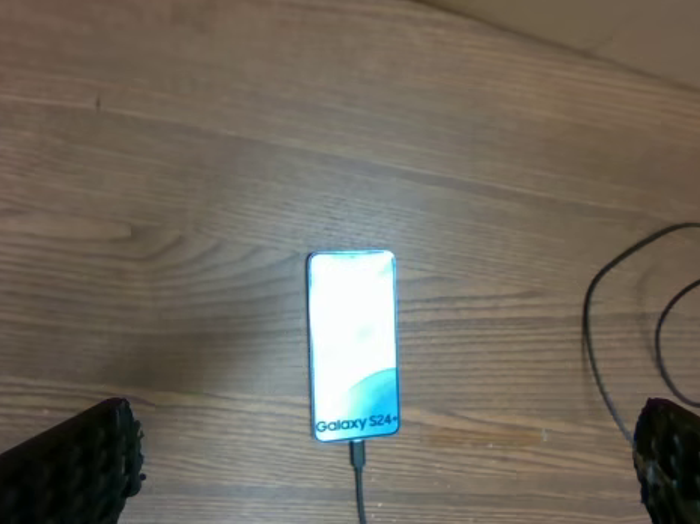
Q: how far forward along the approach axis is the phone relative to the finger tips
A rough figure will do.
A: 272 millimetres.
Q: left/right distance from the fingertips to the phone
A rough figure will do.
A: Left 17 millimetres.
